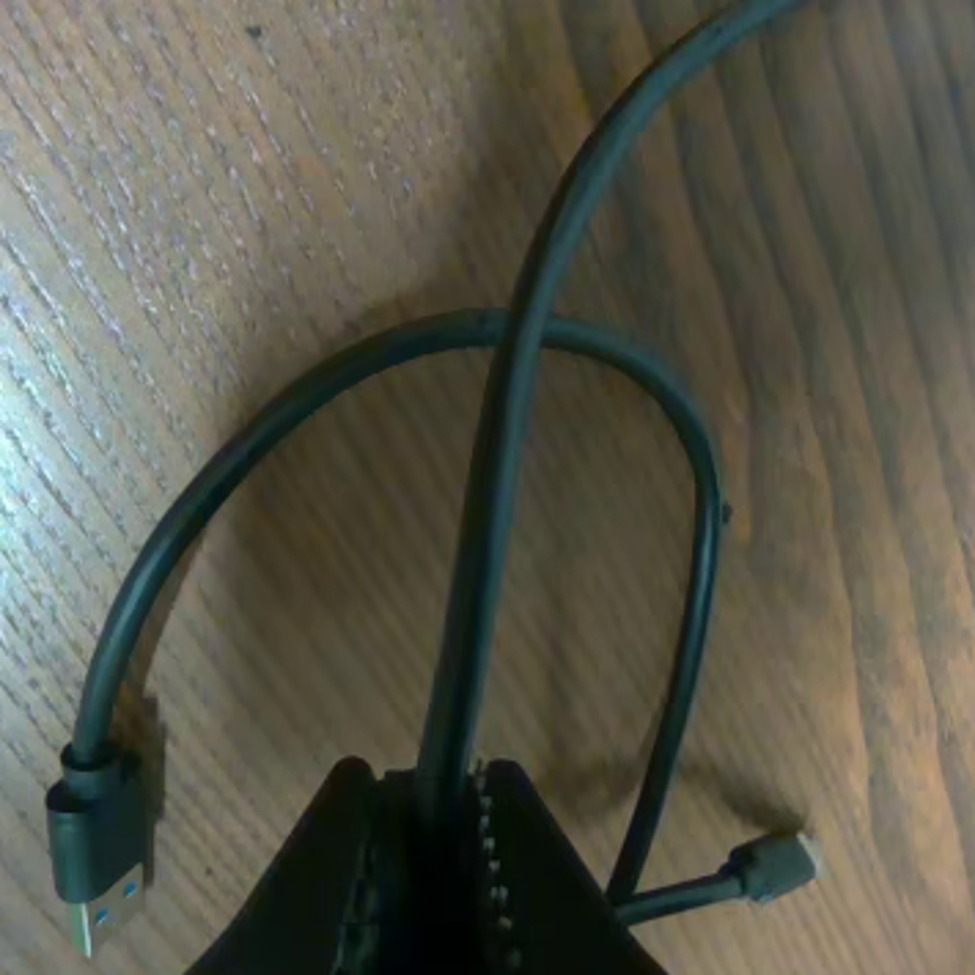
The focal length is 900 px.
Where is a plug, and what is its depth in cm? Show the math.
Pixel: (97, 822)
Edge pixels: (50, 852), (146, 852)
Size in the image = 146 − 50 = 96 px
Real size ≈ 1.5 cm
Depth = focal length × real size ÷ size in the image = 900 × 1.5 ÷ 96 = 14.1 cm
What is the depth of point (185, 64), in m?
0.12
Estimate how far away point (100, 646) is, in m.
0.13
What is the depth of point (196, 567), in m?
0.14
